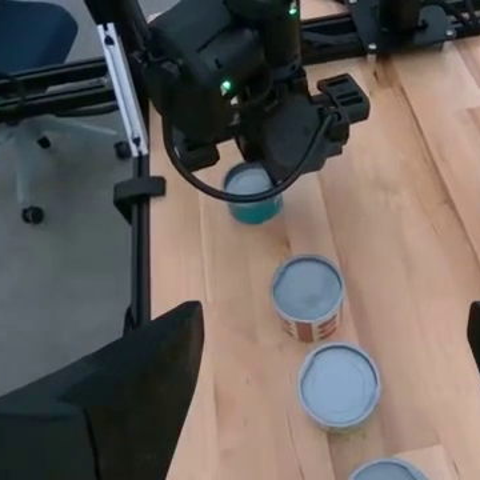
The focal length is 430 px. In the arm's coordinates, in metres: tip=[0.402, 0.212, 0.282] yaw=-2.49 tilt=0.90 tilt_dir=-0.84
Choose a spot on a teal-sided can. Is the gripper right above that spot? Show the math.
Teal-sided can: at (247, 180)
Spot straight below the gripper: (350, 442)
Offset right in the picture ≈ -0.096 m
Offset up in the picture ≈ 0.255 m
Picture right, in the arm's axes = (cos(yaw), sin(yaw)) = (cos(-2.49), sin(-2.49)) = (-0.795, -0.606)
Picture up, in the arm's axes = (-sin(yaw), cos(yaw)) = (0.606, -0.795)
Move = offset right × picture right + offset up × picture up = -0.096 × (-0.795, -0.606) + 0.255 × (0.606, -0.795) = (0.231, -0.145) m
Target = tip + move = (0.402, 0.212) + (0.231, -0.145) = (0.633, 0.067) m
Distance to move = √(0.231² + (-0.145)²) = 0.273 m
Lined up (within 0.02 m)? 0.273 ≥ 0.02, so no
